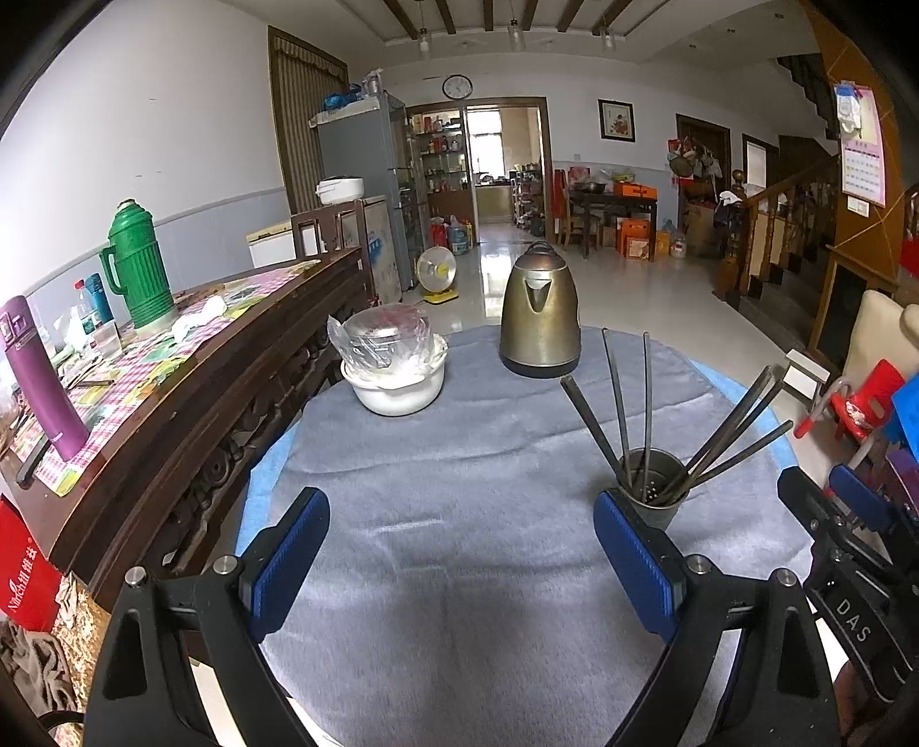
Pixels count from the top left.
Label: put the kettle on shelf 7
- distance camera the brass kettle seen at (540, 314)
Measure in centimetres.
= 57.1
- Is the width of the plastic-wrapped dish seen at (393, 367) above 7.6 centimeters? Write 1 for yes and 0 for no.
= 1
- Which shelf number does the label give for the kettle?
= Shelf 7
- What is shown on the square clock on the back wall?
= The wall clock is round, not square.
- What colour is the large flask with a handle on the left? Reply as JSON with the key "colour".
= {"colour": "green"}
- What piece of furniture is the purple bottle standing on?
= The dark wooden sideboard
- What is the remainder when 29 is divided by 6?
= The remainder is 5.
